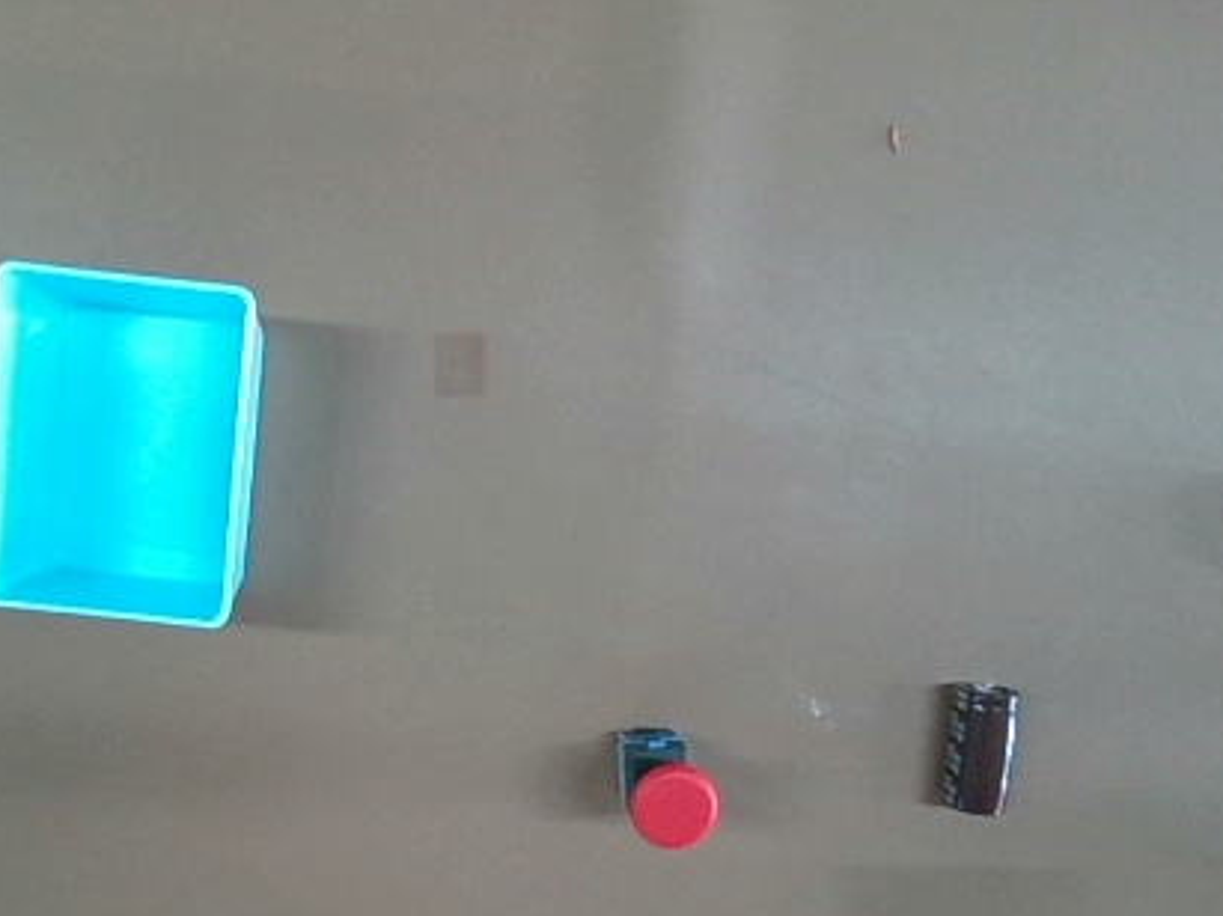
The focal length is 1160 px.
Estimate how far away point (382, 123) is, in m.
0.534
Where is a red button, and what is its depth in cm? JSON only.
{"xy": [673, 798], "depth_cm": 50.1}
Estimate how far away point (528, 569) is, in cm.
56.3
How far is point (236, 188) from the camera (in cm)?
53.6
